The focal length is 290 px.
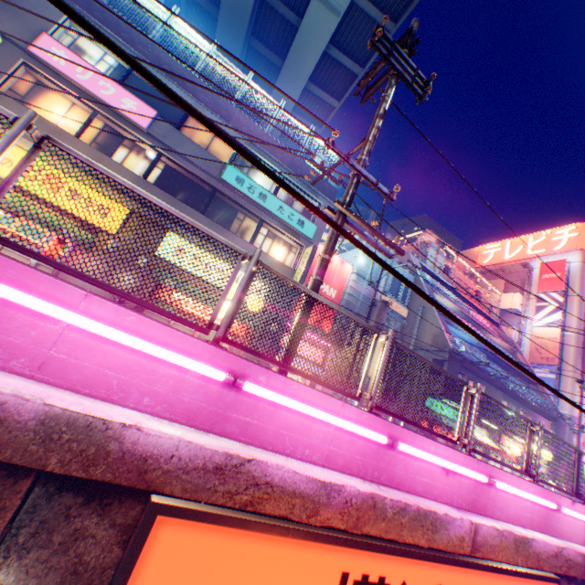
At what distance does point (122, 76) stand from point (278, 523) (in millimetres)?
17751

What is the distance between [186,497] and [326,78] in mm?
29276

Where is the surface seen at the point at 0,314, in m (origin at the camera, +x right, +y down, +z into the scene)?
(-2.25, 0.17, 2.25)

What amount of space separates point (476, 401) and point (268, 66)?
29.3 m

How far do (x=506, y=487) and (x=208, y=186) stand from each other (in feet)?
49.0

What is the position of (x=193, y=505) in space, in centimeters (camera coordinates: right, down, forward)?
(-80, 172, 235)

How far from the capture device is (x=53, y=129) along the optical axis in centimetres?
1132

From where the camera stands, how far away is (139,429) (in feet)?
7.09

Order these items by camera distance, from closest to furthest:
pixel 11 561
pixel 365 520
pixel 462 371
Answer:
1. pixel 11 561
2. pixel 365 520
3. pixel 462 371

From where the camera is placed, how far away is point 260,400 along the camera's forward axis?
318 cm

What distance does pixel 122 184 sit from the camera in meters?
3.21

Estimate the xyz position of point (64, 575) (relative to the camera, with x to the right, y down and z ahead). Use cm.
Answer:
(-156, 193, 200)

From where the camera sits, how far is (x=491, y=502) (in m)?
4.90

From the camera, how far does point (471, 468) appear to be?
4.74 metres

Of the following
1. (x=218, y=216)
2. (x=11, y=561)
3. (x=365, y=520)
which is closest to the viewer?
(x=11, y=561)

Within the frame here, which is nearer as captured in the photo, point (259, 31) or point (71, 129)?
point (71, 129)

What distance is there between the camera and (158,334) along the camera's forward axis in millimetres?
2766

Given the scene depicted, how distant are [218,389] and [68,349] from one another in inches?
52.6

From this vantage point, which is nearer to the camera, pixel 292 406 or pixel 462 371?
pixel 292 406

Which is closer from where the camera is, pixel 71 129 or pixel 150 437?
pixel 150 437

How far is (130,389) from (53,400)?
682 mm

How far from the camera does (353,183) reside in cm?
555

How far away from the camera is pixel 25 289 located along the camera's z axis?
2340mm
